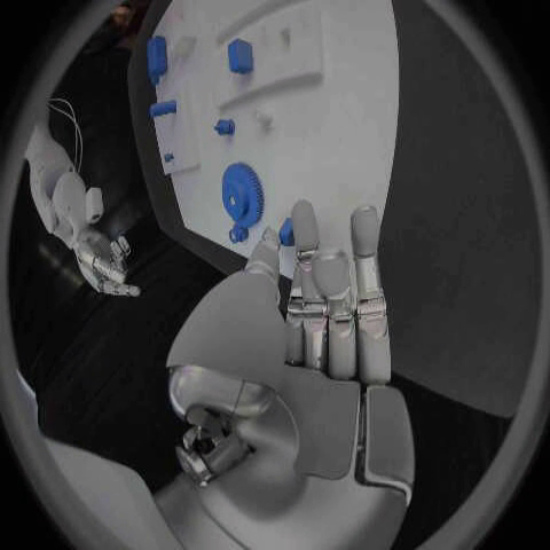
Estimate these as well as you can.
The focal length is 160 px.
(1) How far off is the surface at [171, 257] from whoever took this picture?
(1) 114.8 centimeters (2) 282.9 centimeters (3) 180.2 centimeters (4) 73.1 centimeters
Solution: 1
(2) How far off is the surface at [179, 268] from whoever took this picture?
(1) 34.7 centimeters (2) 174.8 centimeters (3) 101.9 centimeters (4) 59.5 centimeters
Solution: 3
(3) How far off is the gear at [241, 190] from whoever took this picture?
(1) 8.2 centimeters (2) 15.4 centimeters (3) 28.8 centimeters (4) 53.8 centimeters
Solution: 2
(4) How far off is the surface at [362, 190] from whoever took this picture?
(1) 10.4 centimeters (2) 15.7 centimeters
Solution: 1
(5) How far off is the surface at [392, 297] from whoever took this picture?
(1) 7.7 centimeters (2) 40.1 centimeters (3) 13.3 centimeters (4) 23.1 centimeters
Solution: 3
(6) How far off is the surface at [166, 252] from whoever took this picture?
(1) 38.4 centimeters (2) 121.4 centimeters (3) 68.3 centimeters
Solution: 2
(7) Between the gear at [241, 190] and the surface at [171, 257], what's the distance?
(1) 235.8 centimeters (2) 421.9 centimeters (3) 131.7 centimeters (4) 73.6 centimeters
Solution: 3
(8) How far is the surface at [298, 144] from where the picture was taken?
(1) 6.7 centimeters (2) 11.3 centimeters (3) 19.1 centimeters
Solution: 2
